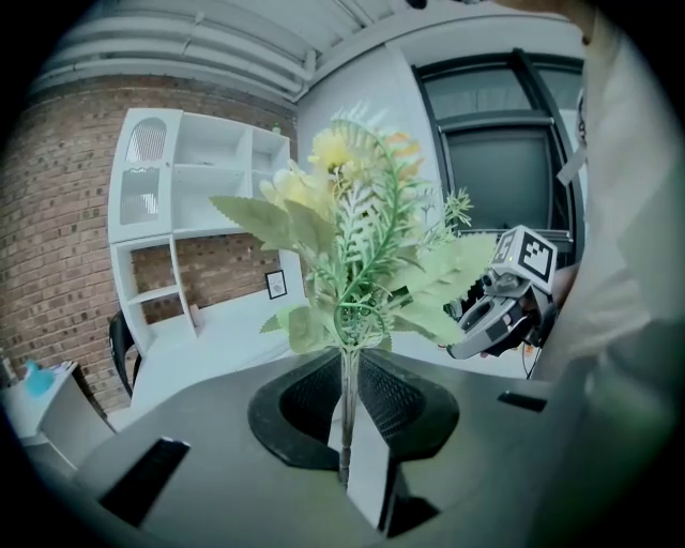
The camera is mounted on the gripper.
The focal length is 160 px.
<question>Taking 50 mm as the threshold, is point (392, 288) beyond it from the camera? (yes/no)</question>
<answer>yes</answer>
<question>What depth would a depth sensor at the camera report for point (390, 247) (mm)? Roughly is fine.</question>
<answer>95</answer>
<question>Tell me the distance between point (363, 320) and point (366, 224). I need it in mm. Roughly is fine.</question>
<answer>60</answer>
